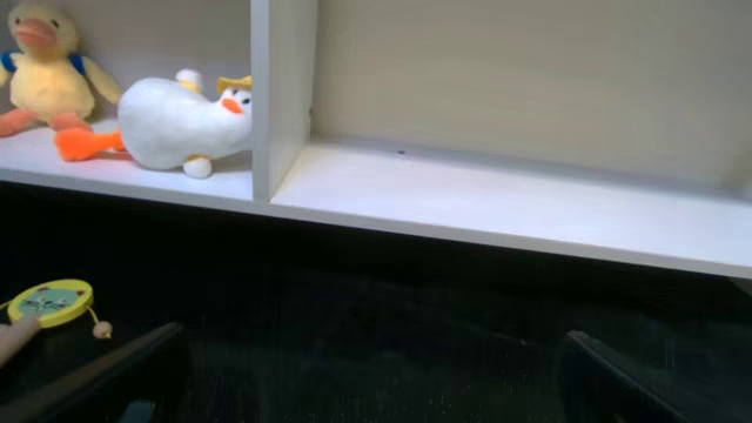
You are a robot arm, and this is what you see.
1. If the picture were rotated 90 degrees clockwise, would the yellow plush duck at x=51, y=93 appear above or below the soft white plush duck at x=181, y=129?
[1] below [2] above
[2] above
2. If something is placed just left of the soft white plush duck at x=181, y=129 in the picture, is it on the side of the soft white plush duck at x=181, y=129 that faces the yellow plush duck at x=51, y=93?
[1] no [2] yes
[2] yes
